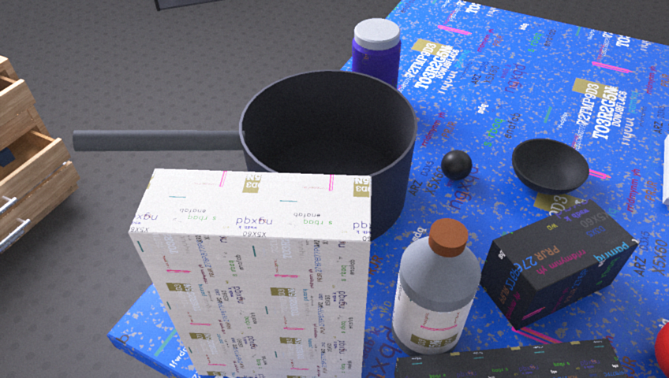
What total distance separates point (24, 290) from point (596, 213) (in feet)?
4.25

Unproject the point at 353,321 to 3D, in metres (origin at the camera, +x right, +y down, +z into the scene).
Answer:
(0.014, 0.104, 0.399)

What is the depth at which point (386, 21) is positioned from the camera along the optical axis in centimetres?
70.5

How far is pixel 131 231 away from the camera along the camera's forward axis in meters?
0.33

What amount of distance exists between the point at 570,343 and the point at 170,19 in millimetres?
2120

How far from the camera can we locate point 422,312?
43.9 cm

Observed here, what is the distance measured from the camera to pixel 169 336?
1.712 feet

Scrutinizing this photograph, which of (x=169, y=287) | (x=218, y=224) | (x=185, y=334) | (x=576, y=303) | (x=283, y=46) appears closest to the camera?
(x=218, y=224)

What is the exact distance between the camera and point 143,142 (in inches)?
20.99

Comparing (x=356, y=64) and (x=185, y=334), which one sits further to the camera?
(x=356, y=64)

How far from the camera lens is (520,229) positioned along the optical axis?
514 mm

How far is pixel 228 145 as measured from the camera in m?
0.56

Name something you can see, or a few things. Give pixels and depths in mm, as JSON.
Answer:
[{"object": "ball", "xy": [456, 164], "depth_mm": 640}, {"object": "bottle", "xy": [435, 290], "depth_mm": 418}]

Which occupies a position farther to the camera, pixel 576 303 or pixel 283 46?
pixel 283 46

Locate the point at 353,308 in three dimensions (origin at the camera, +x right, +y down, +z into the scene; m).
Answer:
(0.014, 0.090, 0.384)

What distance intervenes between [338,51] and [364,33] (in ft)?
4.42

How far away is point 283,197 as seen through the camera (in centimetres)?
35.0

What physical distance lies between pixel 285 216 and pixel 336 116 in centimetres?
37.4
